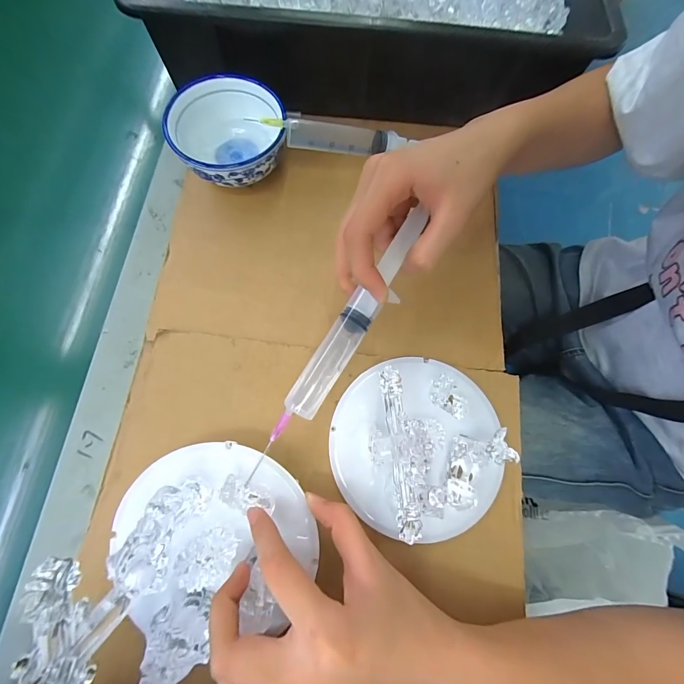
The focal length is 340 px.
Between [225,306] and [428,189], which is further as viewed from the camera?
[225,306]

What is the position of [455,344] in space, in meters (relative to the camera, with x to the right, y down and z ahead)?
(0.098, 0.002, 0.292)

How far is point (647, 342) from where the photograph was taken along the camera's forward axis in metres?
0.346

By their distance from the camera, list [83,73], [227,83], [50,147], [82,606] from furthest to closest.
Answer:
[50,147] > [83,73] > [227,83] > [82,606]

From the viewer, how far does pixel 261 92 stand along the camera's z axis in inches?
11.77

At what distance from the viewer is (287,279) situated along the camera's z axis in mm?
298

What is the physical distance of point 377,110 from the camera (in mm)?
344

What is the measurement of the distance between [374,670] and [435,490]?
10.7 centimetres

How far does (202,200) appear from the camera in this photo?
1.031 ft

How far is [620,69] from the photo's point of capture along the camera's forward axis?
249 millimetres

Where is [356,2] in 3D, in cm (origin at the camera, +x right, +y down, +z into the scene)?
(1.7, -38.5, 38.1)

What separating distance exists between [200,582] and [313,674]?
3.40 inches

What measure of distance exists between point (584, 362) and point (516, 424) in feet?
0.598

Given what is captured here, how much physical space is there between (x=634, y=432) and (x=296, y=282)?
38.2 cm

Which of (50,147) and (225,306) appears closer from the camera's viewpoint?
(225,306)

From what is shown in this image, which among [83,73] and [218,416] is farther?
[83,73]

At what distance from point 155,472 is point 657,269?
1.451 feet

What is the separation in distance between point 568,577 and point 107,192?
2386 millimetres

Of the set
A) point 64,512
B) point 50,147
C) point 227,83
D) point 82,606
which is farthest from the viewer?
point 50,147

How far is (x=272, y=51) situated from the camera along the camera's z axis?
11.42 inches

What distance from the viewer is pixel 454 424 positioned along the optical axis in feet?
0.835

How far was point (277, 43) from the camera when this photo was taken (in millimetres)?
284

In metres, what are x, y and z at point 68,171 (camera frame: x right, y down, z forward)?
(-1.335, -0.835, 1.641)
